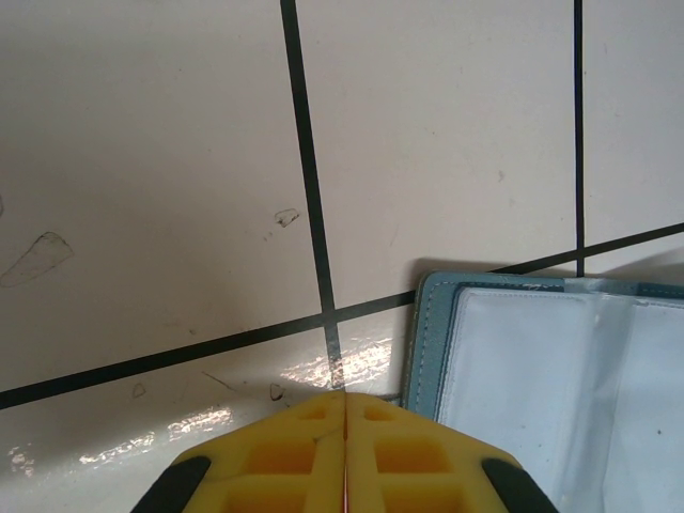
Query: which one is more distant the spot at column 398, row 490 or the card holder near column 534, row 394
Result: card holder near column 534, row 394
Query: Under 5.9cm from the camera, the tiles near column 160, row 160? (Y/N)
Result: N
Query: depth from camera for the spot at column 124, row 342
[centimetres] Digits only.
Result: 10.1
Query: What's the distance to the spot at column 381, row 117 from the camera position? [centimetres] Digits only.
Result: 11.8
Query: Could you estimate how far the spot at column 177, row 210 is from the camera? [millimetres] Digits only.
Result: 101
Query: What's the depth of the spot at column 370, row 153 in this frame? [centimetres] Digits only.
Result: 11.8
